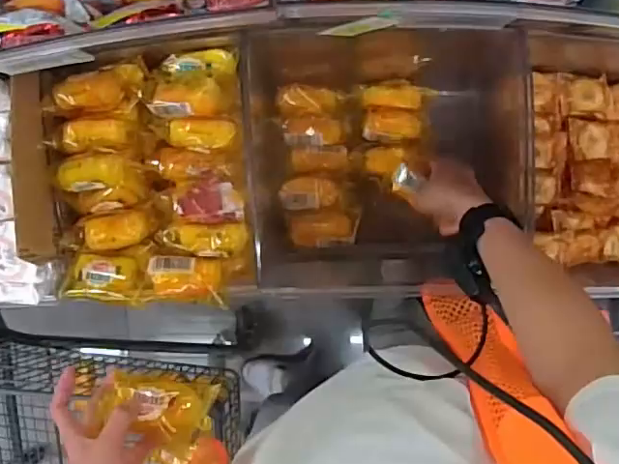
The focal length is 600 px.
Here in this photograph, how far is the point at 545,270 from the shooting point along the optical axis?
479mm

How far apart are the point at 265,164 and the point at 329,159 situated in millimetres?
83

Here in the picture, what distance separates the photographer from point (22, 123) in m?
0.57

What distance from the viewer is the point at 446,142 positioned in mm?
976

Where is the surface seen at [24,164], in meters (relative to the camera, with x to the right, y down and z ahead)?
(-0.296, -0.079, 0.573)

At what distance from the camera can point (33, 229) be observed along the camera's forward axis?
1.951 feet

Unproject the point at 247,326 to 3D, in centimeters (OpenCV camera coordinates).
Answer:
(-13.8, 21.2, 132.2)

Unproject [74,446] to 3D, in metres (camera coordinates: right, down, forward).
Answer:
(-0.198, 0.179, 0.452)

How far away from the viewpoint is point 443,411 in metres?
0.44

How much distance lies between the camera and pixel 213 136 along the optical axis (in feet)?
2.07

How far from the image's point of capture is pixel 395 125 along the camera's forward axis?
776mm

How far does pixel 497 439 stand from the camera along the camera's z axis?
0.39 metres

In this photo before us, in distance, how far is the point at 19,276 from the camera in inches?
25.09
